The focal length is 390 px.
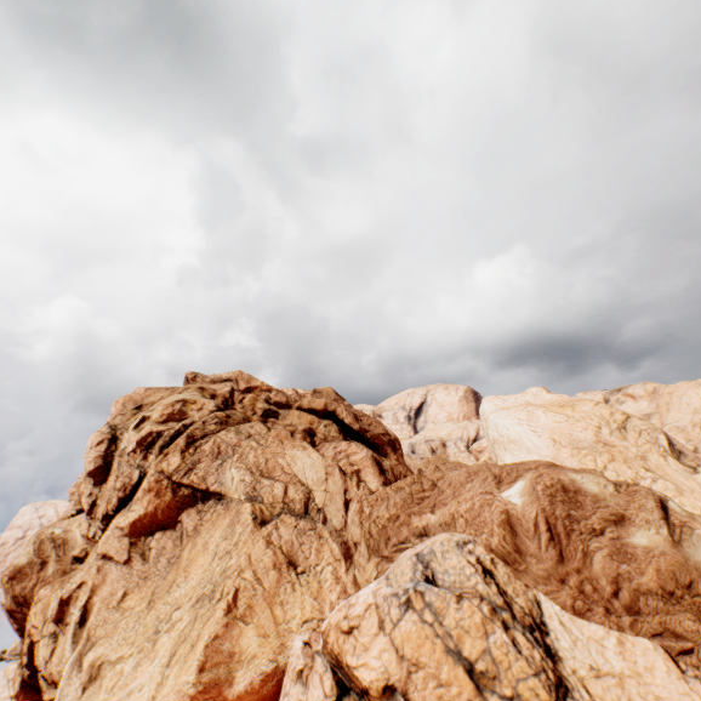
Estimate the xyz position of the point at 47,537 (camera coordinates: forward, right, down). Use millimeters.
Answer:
(35184, -28426, 17811)

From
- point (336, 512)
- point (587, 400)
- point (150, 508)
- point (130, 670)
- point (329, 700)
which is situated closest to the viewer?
point (329, 700)

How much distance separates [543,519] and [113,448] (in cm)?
3022

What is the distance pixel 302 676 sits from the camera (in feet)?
62.9

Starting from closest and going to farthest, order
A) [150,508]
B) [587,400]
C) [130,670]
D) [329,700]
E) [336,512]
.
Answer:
[329,700], [130,670], [150,508], [336,512], [587,400]

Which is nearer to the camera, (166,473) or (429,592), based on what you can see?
(429,592)

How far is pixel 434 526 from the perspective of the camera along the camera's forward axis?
2456 cm

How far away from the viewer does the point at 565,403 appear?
3526cm

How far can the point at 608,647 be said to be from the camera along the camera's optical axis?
18.7m

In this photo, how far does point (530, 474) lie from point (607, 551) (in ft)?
16.3

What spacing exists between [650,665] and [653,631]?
5.13 ft

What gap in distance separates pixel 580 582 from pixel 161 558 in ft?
81.4

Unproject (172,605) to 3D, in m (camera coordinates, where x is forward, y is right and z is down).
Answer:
(22.18, -10.47, 15.14)

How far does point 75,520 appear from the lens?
35.2 meters

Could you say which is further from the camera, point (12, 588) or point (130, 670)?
point (12, 588)

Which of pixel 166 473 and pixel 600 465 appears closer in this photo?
pixel 166 473

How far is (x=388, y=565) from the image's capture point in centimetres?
2387

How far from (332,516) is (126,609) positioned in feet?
45.8

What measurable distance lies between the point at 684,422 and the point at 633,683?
5852 centimetres

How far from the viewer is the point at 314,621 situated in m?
22.2

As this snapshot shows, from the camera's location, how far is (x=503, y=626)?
59.9ft

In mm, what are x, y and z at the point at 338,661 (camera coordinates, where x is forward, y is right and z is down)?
(18723, -604, 15388)

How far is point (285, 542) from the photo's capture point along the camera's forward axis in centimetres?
2520
